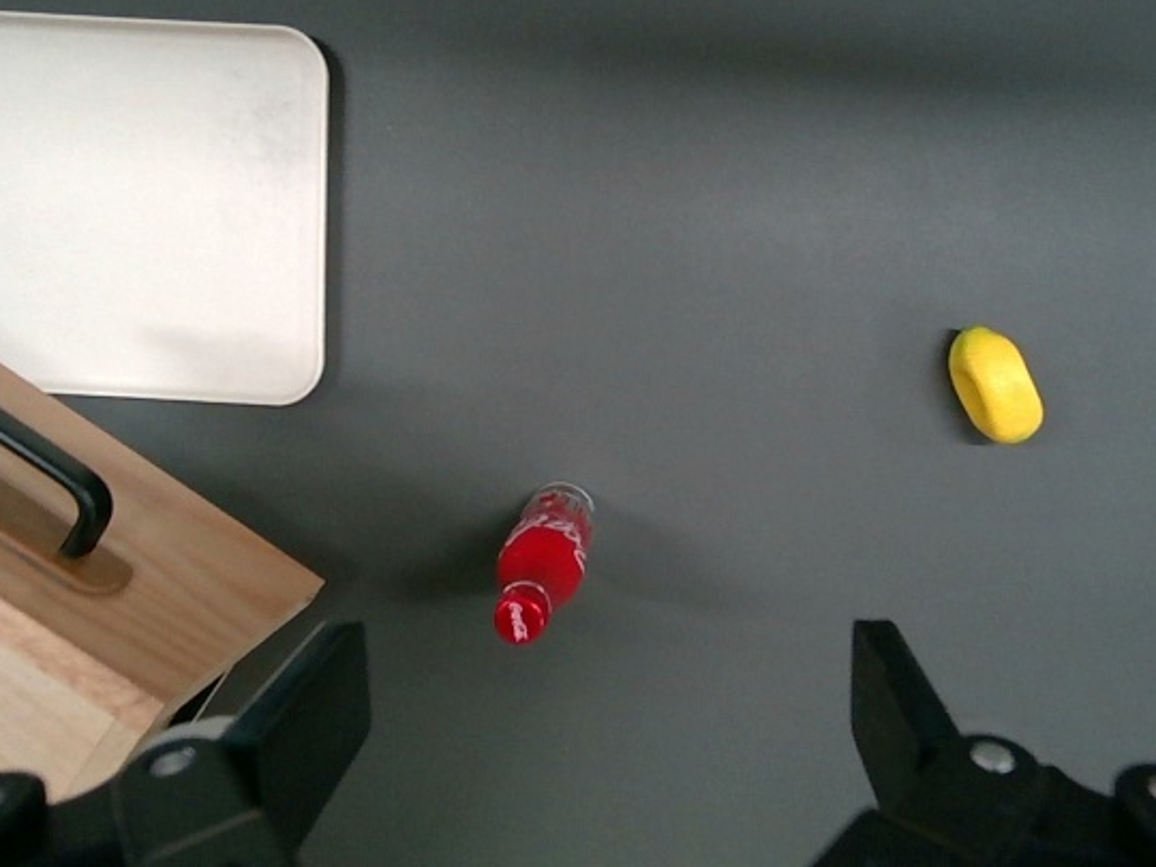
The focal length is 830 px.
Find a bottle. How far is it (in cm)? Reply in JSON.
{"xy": [544, 551], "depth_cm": 49.0}
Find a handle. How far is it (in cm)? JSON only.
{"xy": [93, 497], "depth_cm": 33.8}
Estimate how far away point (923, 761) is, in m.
0.103
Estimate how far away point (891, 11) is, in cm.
58.3
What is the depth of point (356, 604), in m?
0.626
